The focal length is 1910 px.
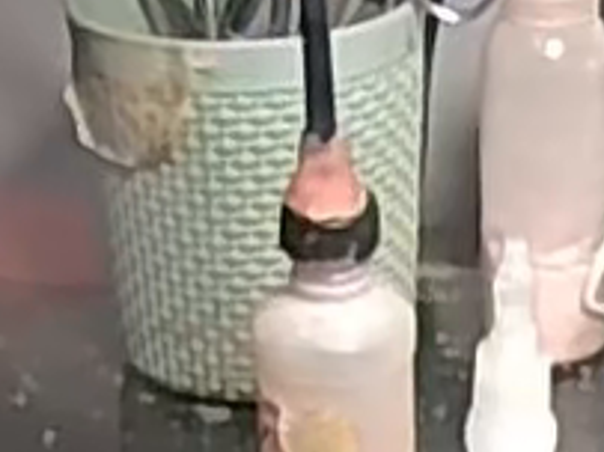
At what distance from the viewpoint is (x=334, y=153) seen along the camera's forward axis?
16.17 inches

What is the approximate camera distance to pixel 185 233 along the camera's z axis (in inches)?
19.83

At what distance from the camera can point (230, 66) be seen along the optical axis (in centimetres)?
47.4

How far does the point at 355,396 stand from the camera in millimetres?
422

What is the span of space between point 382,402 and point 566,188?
11.9cm

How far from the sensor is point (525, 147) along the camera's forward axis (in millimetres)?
518

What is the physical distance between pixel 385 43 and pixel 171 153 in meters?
0.06

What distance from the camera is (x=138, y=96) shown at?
1.599 ft

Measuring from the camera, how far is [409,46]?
502mm

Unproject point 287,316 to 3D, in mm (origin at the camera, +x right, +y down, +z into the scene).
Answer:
(-3, 20, 422)

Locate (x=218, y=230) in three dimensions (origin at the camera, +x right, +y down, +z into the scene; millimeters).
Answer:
(-22, 1, 500)

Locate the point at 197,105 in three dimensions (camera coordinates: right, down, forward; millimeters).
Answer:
(-26, -30, 484)

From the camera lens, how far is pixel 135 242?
51.8 centimetres

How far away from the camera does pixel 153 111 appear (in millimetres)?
487

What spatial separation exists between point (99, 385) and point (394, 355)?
0.15m
